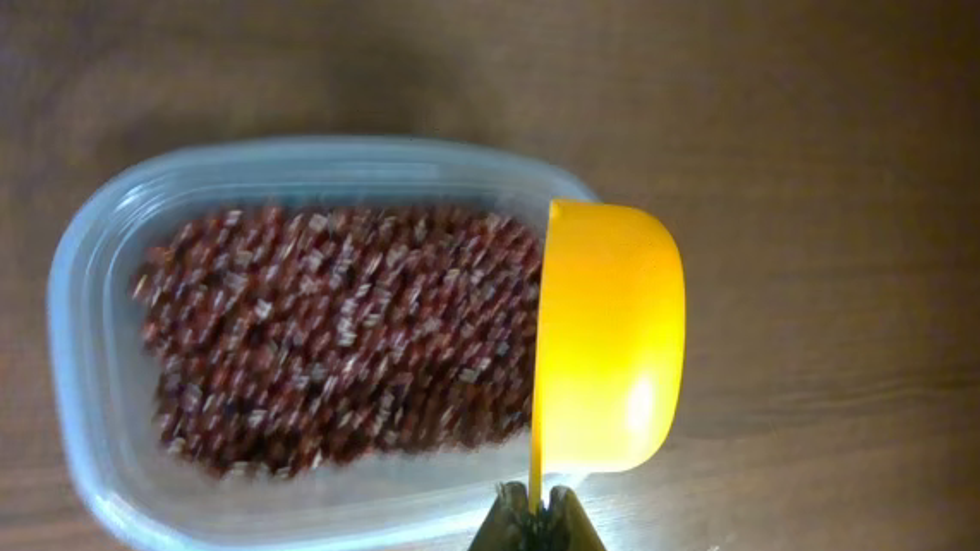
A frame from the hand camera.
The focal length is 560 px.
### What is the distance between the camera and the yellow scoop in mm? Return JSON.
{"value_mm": 106}

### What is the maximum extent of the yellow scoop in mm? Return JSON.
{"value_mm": 56}

